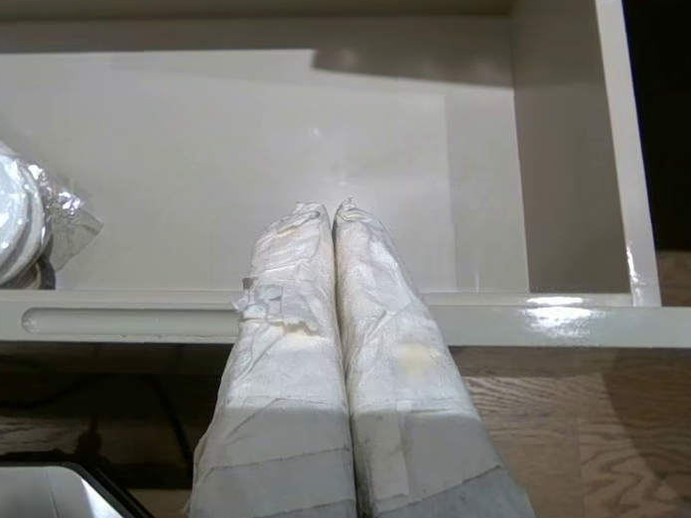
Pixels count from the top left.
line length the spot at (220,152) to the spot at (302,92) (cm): 8.5
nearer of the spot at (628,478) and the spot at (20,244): spot at (20,244)
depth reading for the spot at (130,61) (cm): 53.3
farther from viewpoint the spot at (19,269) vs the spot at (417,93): spot at (417,93)
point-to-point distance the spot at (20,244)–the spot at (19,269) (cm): 1.8
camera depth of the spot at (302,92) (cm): 53.6
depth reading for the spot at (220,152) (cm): 51.9
